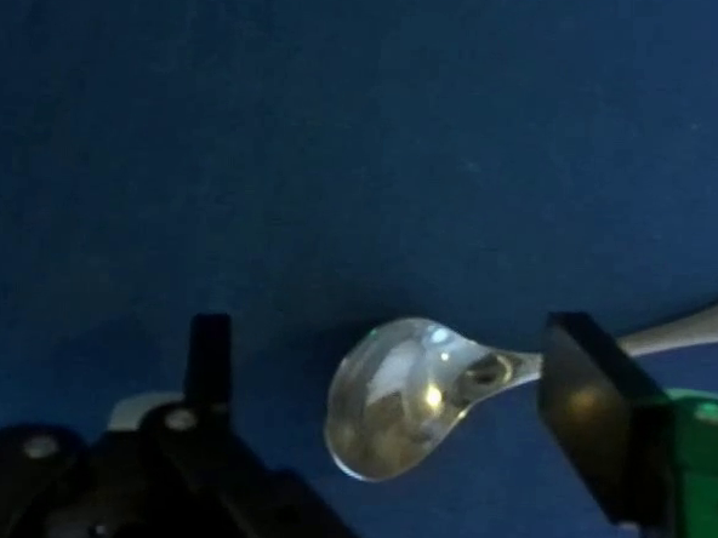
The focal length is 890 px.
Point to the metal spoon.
(x=479, y=375)
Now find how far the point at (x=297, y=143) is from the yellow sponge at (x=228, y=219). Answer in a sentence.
I can't tell, because I don't see any yellow sponge.
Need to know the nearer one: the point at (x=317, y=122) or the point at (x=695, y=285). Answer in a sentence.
In the comparison between the point at (x=317, y=122) and the point at (x=695, y=285), the closer to the camera is the point at (x=317, y=122).
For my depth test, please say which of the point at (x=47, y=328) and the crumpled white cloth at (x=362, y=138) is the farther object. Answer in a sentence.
I can't spot any crumpled white cloth.
